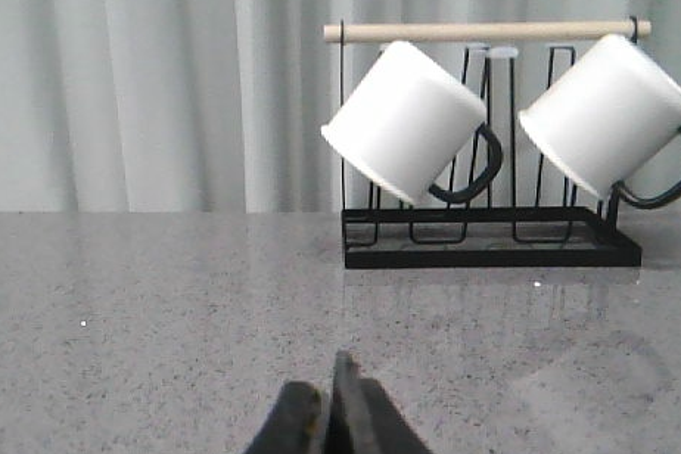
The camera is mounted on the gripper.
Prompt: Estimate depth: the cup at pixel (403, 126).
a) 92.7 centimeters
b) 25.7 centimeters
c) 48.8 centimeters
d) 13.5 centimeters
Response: c)

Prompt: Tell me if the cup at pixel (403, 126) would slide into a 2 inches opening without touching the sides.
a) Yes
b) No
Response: b)

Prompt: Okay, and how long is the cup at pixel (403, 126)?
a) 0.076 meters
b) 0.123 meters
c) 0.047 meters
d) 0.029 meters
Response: b)

